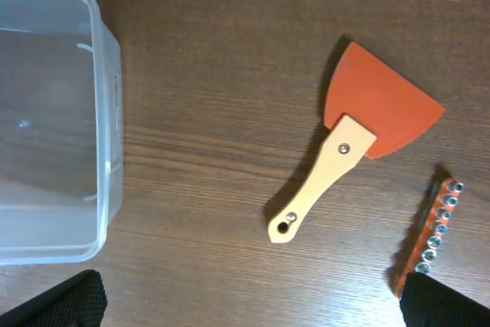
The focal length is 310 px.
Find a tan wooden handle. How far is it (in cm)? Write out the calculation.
Position in the image: (350, 139)
Opposite edges: (271, 241), (361, 125)
Span in the image = sqrt((361 - 271)**2 + (241 - 125)**2) = 147 px
Physical span ~ 12.9 cm
Depth = focal length * physical span / span in the image = 310 * 12.9 / 147 = 27.2 cm
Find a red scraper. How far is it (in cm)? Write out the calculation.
Position in the image: (381, 112)
Opposite edges: (275, 243), (398, 75)
Span in the image = sqrt((398 - 275)**2 + (243 - 75)**2) = 208 px
Physical span ~ 18.1 cm
Depth = focal length * physical span / span in the image = 310 * 18.1 / 208 = 27.0 cm
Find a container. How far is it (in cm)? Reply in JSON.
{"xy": [34, 89], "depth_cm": 30.8}
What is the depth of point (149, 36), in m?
0.294
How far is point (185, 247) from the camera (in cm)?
31.0
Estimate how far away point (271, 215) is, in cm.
29.9
